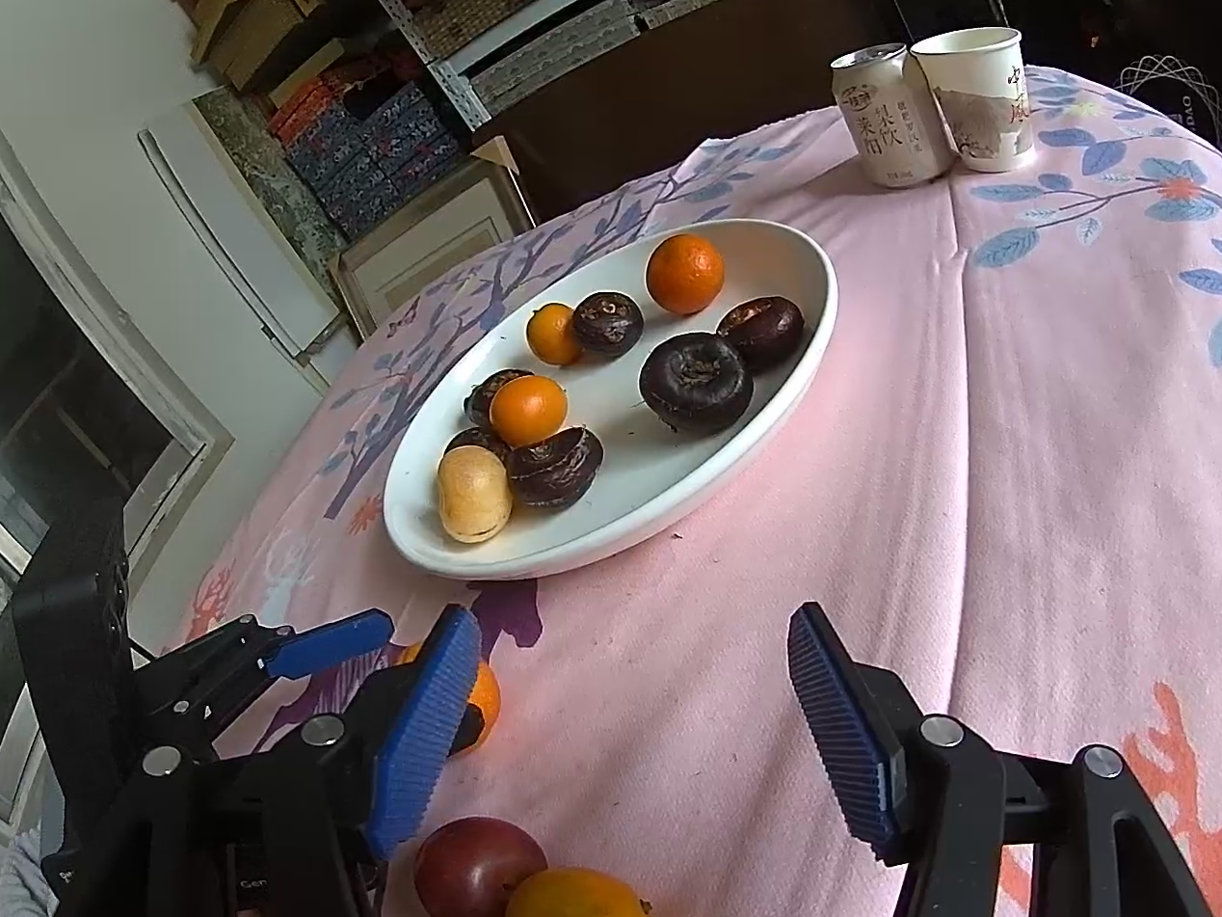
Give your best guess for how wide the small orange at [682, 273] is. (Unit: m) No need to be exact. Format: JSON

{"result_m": 0.04}

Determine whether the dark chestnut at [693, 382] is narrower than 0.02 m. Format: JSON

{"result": false}

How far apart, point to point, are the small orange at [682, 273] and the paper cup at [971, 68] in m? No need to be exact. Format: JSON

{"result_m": 0.21}

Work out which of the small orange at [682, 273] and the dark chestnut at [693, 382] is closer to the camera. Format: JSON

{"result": "dark chestnut"}

